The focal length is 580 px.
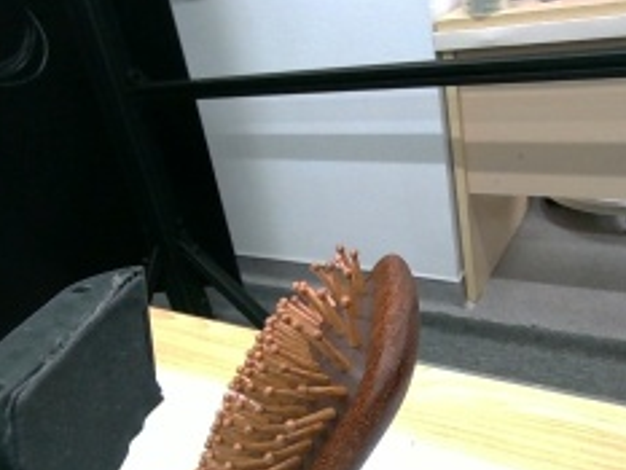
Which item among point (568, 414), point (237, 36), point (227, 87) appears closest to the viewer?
point (568, 414)

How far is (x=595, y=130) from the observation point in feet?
3.983

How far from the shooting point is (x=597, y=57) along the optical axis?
85.7 centimetres

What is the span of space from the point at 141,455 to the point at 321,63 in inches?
45.72

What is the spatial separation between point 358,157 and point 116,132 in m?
0.597

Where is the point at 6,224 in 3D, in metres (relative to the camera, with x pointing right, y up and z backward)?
(-0.699, 0.023, -1.372)

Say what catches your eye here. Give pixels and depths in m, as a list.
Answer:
- brush (315, 431): 0.155 m

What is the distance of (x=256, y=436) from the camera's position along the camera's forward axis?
0.168 m

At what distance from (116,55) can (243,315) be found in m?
0.716

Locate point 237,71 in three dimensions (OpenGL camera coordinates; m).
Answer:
(-0.195, 0.430, -1.565)

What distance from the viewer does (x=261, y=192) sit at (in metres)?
1.734

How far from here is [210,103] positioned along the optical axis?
66.46 inches

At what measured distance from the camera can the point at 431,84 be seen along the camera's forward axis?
1016 millimetres

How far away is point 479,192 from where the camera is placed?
4.682 feet

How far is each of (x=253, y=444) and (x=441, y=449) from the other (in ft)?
0.783

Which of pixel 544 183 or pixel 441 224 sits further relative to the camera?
pixel 441 224

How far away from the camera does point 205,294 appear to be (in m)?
1.650

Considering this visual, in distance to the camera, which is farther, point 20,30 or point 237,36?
point 237,36
